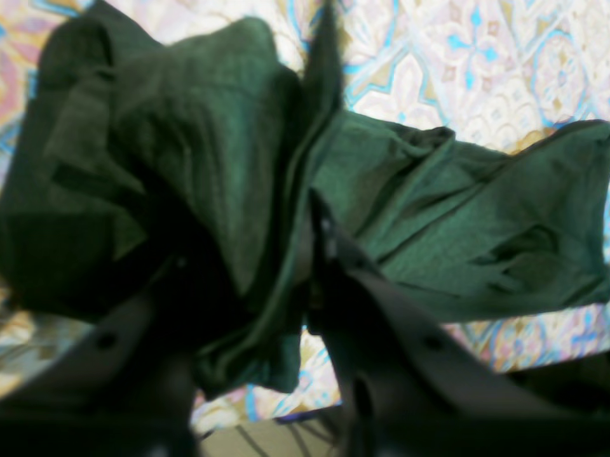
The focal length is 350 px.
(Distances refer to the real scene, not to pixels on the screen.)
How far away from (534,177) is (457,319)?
0.14m

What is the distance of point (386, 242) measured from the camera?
243mm

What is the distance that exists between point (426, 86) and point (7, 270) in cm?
29.2

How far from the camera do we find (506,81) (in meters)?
0.31

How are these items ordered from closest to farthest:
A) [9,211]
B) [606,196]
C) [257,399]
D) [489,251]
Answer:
[9,211] < [257,399] < [489,251] < [606,196]

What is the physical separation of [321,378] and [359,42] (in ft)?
0.79

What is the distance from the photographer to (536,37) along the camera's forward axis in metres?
0.32

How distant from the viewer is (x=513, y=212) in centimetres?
29.6

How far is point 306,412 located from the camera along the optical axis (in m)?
0.25

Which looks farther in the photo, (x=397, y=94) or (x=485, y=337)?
(x=485, y=337)

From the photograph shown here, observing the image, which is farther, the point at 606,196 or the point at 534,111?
the point at 606,196

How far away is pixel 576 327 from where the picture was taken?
40.8 cm

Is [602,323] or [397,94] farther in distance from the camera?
[602,323]

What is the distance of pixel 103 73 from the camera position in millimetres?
151

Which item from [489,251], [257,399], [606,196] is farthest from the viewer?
[606,196]

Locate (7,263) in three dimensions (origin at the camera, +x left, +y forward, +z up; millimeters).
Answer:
(140, 151, -17)

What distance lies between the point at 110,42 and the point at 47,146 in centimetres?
5.6

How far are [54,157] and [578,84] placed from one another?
450 millimetres

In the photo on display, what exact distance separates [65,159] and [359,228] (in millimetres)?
170

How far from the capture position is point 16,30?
153 millimetres

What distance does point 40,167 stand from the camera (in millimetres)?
141

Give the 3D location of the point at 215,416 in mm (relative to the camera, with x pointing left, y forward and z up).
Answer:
(59, 222, -124)

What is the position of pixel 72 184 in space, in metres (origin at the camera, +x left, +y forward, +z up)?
(0.102, 0.143, 0.019)
